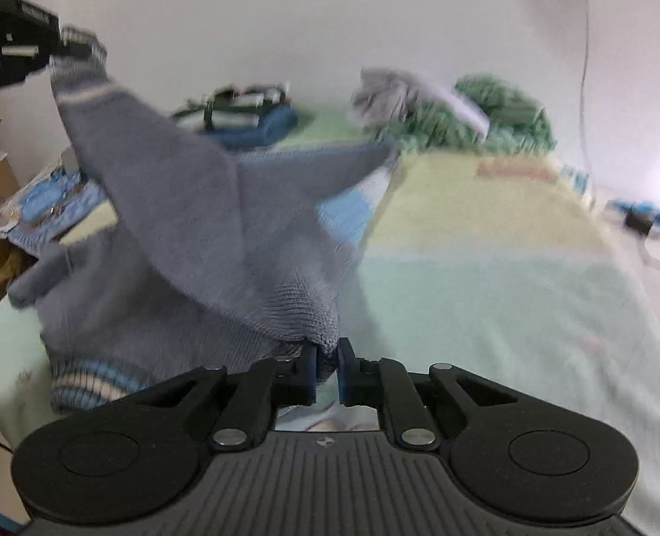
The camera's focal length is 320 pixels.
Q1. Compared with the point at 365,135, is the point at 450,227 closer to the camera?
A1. Yes.

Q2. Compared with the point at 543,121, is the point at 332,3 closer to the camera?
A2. No.

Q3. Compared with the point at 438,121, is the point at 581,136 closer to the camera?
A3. No.

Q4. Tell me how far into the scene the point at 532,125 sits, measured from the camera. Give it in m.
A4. Approximately 0.414 m.

